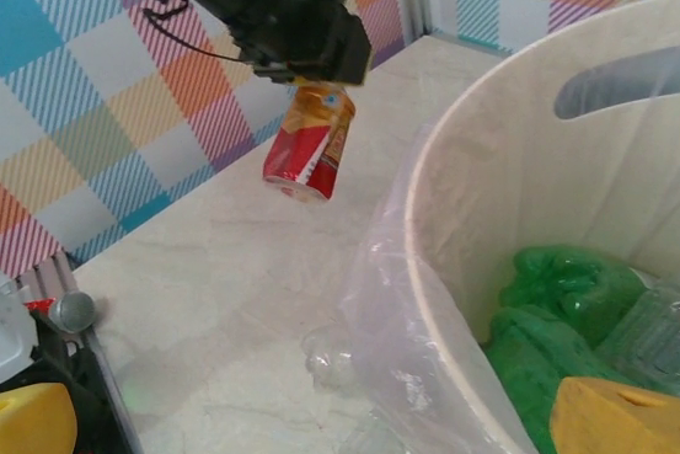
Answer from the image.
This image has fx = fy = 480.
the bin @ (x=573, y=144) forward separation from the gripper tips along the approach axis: 19.3 cm
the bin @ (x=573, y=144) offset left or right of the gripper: Right 14.8 cm
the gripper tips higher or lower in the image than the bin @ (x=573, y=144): Lower
